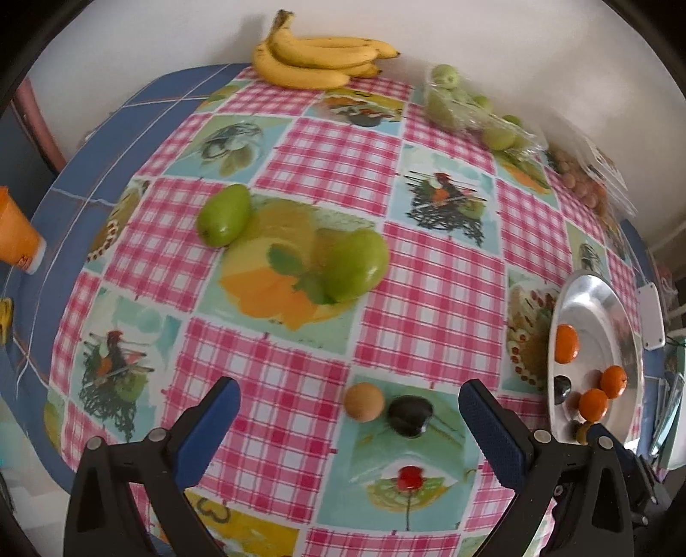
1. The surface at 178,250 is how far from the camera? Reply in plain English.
The camera is 19 centimeters from the surface at 178,250.
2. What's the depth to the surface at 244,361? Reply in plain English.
Maybe 17 centimeters.
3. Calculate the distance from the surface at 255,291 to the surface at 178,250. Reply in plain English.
About 9 centimeters.
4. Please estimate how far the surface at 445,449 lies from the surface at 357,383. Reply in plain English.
~9 centimeters
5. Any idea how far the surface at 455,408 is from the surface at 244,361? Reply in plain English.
They're about 16 centimeters apart.
